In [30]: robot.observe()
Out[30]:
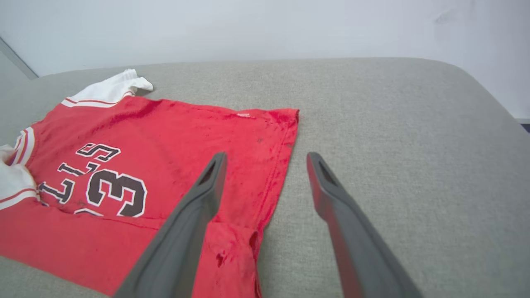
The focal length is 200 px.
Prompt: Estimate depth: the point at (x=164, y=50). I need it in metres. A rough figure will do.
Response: 0.63

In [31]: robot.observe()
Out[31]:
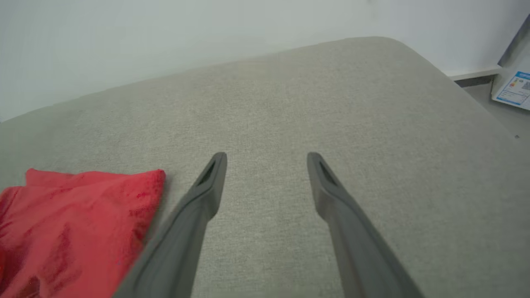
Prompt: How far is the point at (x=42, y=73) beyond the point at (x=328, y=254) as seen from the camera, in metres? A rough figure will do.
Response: 0.44

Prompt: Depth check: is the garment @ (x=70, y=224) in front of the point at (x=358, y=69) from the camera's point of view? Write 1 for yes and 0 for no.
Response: 1

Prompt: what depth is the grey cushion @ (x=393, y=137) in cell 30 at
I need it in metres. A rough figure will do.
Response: 0.25

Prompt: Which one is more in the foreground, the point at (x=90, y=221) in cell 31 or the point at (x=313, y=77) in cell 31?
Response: point at (x=90, y=221) in cell 31

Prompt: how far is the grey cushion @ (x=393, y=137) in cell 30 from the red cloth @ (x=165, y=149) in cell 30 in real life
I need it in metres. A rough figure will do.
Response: 0.29

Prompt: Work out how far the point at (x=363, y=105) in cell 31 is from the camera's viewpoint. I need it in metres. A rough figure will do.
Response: 0.28

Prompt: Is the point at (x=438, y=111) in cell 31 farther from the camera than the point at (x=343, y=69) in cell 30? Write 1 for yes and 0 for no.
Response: 0

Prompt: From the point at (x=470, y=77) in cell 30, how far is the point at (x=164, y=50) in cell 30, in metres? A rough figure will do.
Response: 0.76

